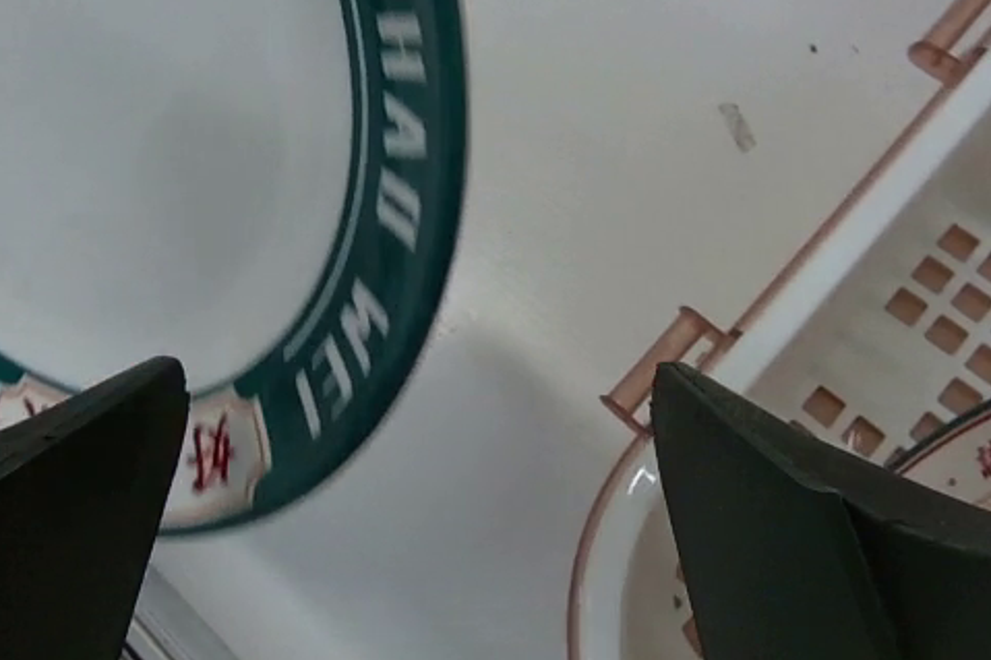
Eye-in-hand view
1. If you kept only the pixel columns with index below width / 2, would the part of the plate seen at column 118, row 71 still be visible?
yes
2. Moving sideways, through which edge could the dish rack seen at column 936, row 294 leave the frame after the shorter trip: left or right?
right
